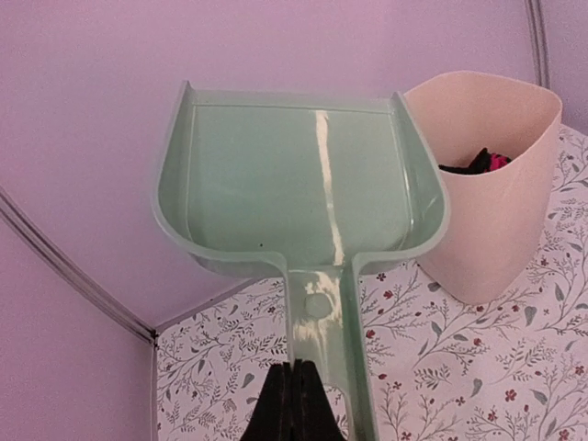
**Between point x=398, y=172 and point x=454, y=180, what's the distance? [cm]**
Around 11.5 cm, point to point.

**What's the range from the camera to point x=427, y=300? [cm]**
Roughly 44.6 cm.

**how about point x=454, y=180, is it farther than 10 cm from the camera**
Yep.

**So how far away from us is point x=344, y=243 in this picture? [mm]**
I'd say 152 mm.

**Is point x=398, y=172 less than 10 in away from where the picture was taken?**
Yep.

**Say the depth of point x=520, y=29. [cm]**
I'd say 50.1 cm.

